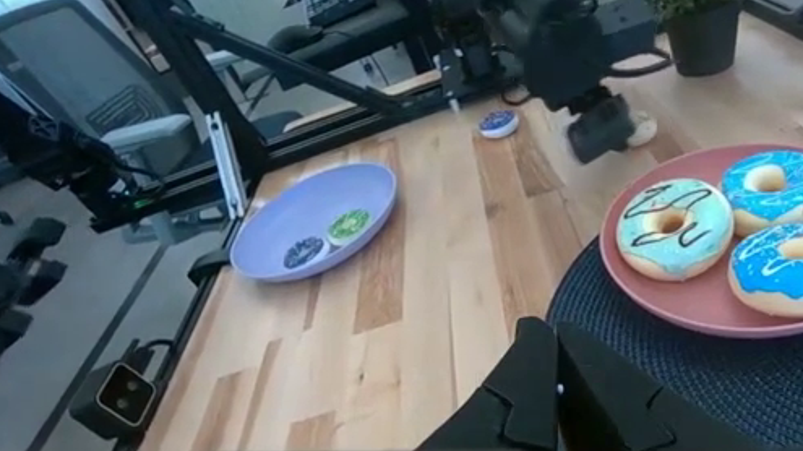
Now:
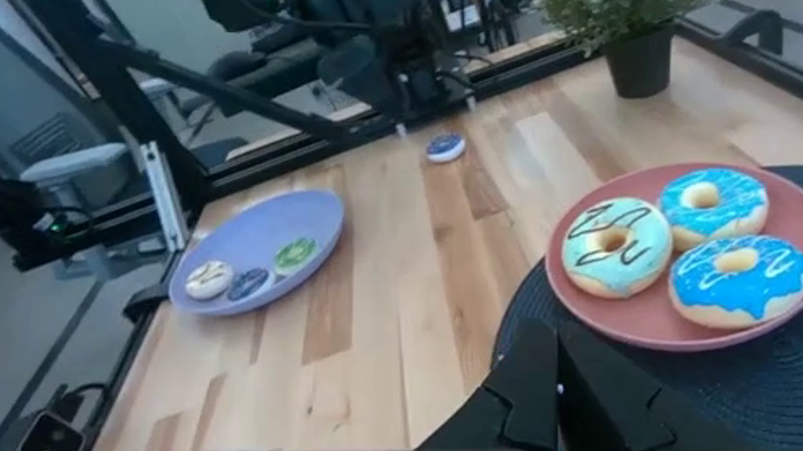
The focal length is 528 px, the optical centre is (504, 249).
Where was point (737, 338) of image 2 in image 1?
[800, 327]
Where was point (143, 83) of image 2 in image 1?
[209, 55]
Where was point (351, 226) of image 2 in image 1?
[403, 200]
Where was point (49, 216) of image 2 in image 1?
[121, 182]
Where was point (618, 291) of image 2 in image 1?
[675, 273]
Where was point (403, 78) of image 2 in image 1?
[457, 53]
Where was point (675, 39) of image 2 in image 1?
[743, 15]
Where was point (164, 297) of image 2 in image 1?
[225, 262]
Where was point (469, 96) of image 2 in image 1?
[524, 73]
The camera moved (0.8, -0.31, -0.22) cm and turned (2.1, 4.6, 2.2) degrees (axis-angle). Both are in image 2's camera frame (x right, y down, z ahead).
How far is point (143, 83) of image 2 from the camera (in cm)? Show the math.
Same point in image 1: (209, 55)
Lens distortion: small
With the camera's turn undone = (209, 55) rotated by (-2.1, -4.6, -2.2) degrees = (148, 80)
Disparity in x = 148 - 143 = 5 px, too small to triangulate
Depth ≈ 65.3 cm
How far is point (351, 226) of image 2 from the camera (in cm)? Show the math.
Same point in image 1: (403, 200)
Lens distortion: small
With the camera's turn undone = (403, 200) rotated by (-2.1, -4.6, -2.2) degrees = (357, 224)
Disparity in x = 357 - 351 = 6 px, too small to triangulate
Depth ≈ 58.5 cm
